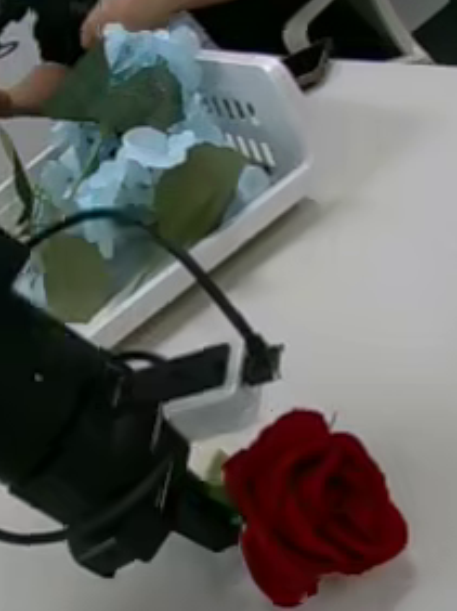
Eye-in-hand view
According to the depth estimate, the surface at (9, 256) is 395 millimetres from the camera.
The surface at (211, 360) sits 413 millimetres from the camera.
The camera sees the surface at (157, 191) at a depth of 742 millimetres.
